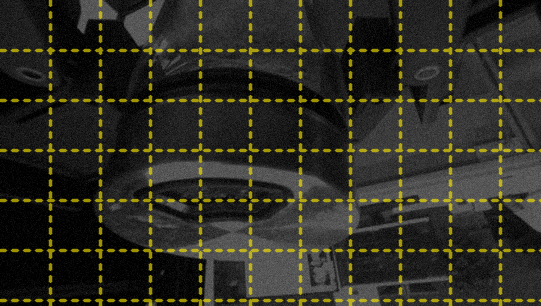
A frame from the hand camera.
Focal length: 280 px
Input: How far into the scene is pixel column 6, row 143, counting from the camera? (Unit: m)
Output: The camera is separated from pixel column 6, row 143 by 0.3 m.
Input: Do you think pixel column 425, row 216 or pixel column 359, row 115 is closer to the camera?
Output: Of the two, pixel column 425, row 216 and pixel column 359, row 115, the one nearest the camera is pixel column 359, row 115.
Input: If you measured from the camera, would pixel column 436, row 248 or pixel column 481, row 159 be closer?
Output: Between pixel column 436, row 248 and pixel column 481, row 159, the lens is nearest to pixel column 481, row 159.
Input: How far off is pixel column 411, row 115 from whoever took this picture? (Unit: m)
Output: Pixel column 411, row 115 has a depth from the camera of 1.5 m.
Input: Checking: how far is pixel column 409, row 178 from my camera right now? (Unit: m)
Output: The distance between the lens and pixel column 409, row 178 is 1.3 m.
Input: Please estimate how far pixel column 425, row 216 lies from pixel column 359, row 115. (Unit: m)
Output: In the real scene, pixel column 425, row 216 and pixel column 359, row 115 are separated by 1.9 m, point to point.
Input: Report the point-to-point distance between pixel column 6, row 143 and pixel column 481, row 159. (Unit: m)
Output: The actual distance between pixel column 6, row 143 and pixel column 481, row 159 is close to 1.6 m.
